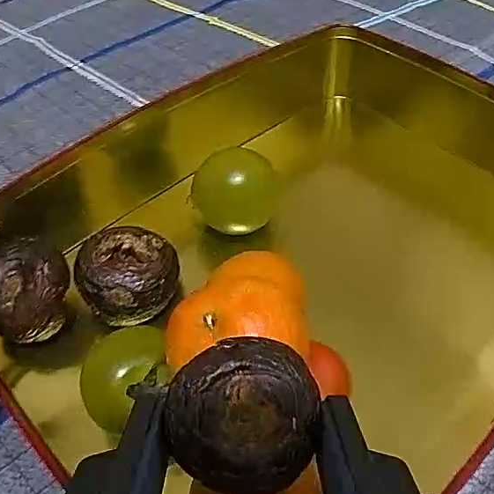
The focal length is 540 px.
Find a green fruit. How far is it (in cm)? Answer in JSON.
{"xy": [236, 185], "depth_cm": 21.1}
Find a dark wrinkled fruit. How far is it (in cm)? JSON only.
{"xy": [241, 407], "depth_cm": 10.8}
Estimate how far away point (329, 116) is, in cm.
28.7
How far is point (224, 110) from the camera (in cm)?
24.7
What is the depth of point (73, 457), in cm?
17.0
